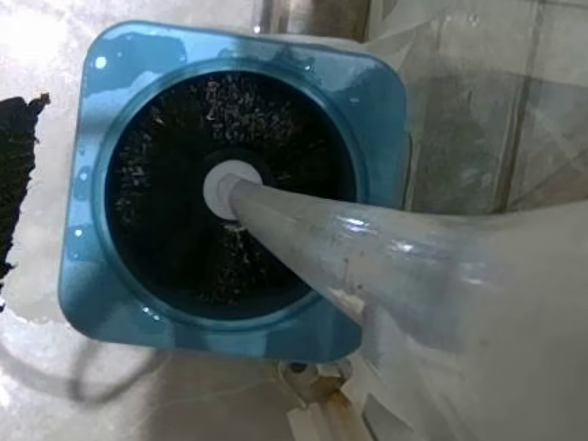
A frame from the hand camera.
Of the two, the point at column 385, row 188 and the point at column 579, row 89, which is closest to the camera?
the point at column 385, row 188
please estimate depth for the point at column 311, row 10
37.4 centimetres
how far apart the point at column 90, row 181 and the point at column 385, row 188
8.5 centimetres
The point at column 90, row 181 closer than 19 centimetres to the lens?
no
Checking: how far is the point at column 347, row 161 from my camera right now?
25.5 centimetres
